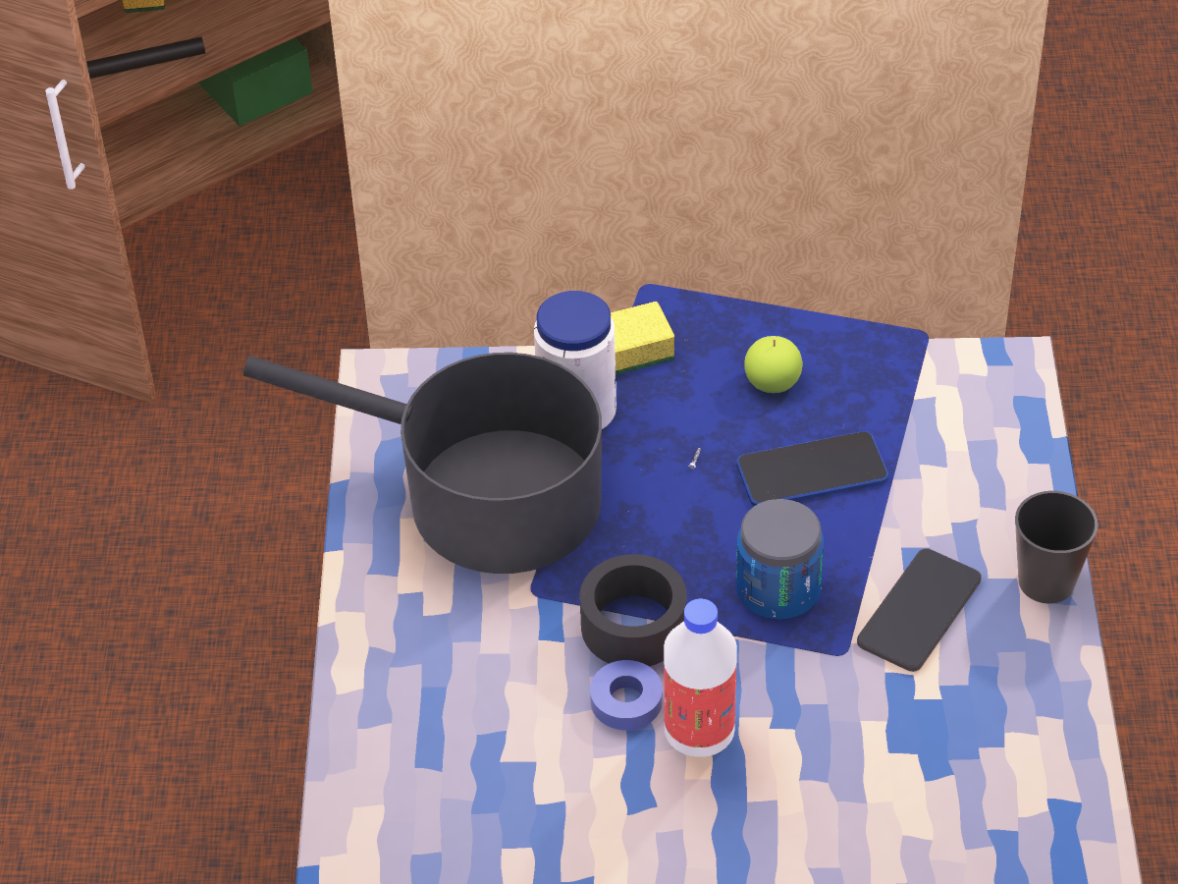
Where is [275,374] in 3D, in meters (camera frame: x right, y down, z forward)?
(-0.314, -0.067, 2.665)

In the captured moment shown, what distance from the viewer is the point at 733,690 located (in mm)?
2466

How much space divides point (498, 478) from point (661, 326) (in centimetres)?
25.3

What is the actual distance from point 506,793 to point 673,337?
0.582 m

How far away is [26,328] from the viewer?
3.687m

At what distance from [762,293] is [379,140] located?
0.514 metres

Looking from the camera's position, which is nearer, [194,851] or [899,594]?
[899,594]

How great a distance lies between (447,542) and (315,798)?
307 mm

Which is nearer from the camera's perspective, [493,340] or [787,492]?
[787,492]

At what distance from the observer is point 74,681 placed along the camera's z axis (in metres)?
3.370

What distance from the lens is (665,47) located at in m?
2.962

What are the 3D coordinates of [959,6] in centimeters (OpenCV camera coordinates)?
(40.6, -47.7, 292.0)

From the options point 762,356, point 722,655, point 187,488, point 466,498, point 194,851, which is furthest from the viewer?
point 187,488

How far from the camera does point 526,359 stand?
271.0 cm

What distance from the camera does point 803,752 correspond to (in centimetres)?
250.9

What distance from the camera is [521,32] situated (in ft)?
9.665

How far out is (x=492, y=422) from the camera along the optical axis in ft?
9.113
